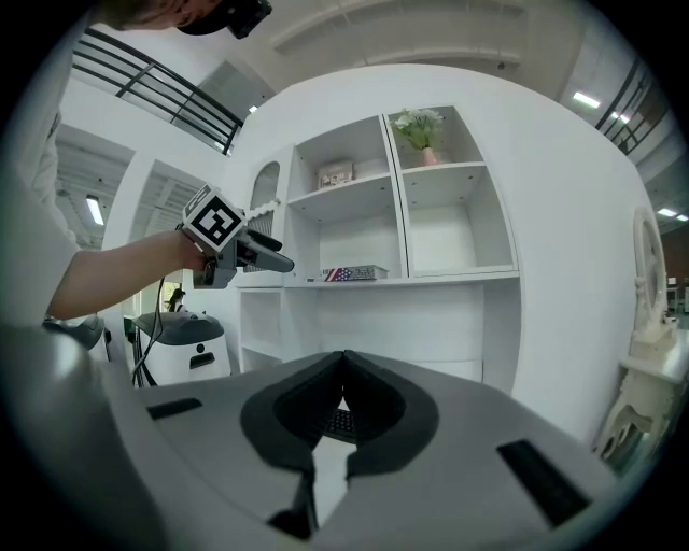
Between pixel (x=242, y=353) and the book seen at (x=354, y=273), the more distant from the lens is pixel (x=242, y=353).
Pixel (x=339, y=242) and the book seen at (x=354, y=273) sit about 34.4 centimetres from each other.
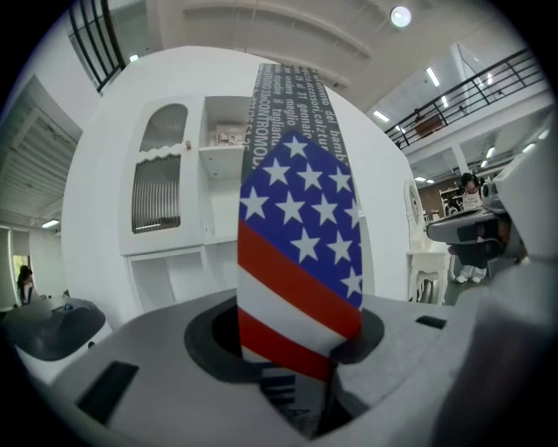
Between pixel (x=398, y=183) and pixel (x=289, y=244), the more distant from the lens is pixel (x=398, y=183).
Pixel (x=364, y=176) and the book seen at (x=296, y=254) sit about 120.3 centimetres from each other.
